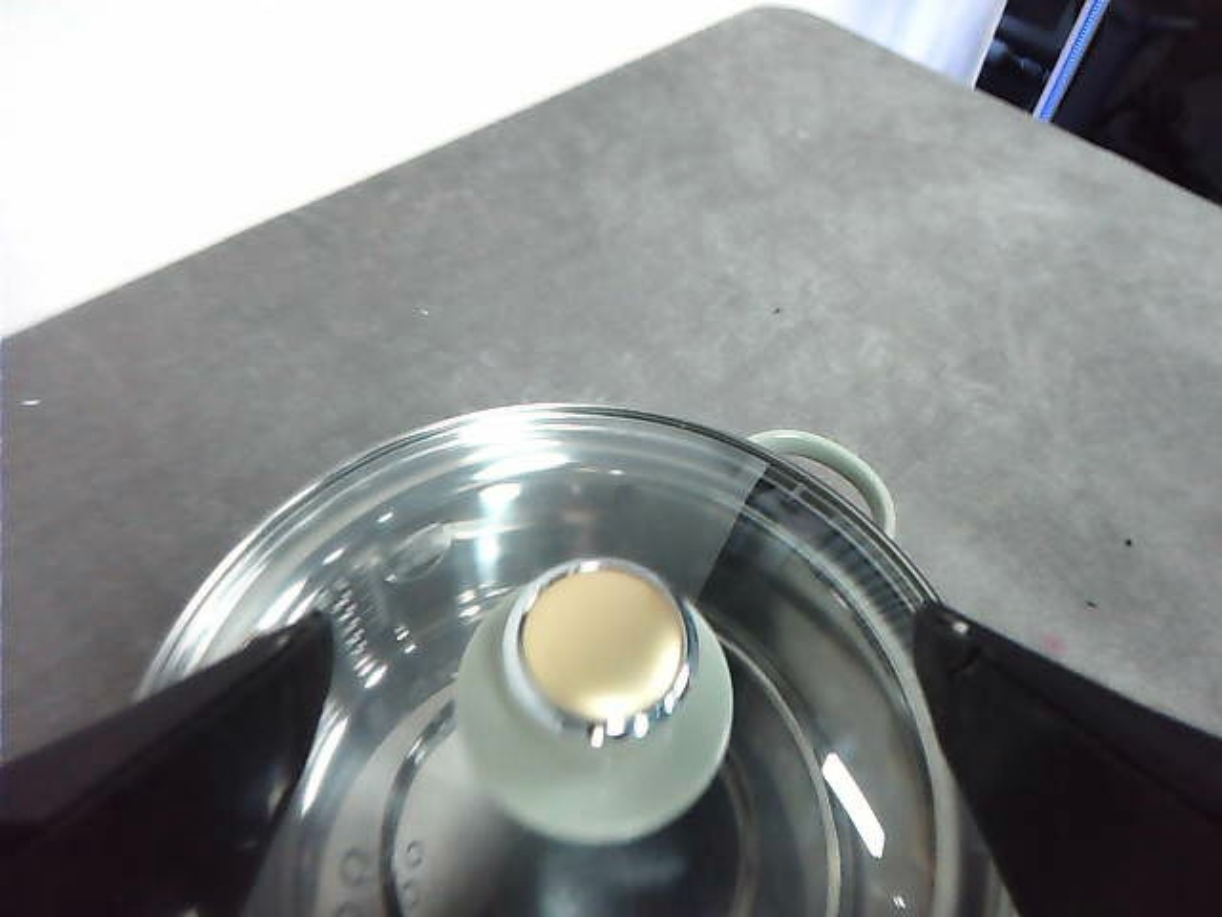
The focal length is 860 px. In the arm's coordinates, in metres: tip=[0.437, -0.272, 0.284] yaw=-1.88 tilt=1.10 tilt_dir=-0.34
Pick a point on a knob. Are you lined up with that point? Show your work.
Knob: pixel (598, 692)
Going straight down, the gripper lands at: (604, 844)
Gap right in the image ~ -0.003 m
Gap up in the image ~ 0.024 m
Image right, in the arm's axes = (cos(yaw), sin(yaw)) = (cos(-1.88), sin(-1.88)) = (-0.304, -0.953)
Image up, in the arm's axes = (-sin(yaw), cos(yaw)) = (0.953, -0.304)
Move = gap right * image right + gap up * image up = -0.003 * (-0.304, -0.953) + 0.024 * (0.953, -0.304) = (0.024, -0.004) m
Goal = tip + move = (0.437, -0.272) + (0.024, -0.004) = (0.461, -0.276) m
Distance to move = sqrt(0.024**2 + (-0.004)**2) = 0.024 m
Lined up (within 0.02 m)? 0.024 >= 0.02, so no
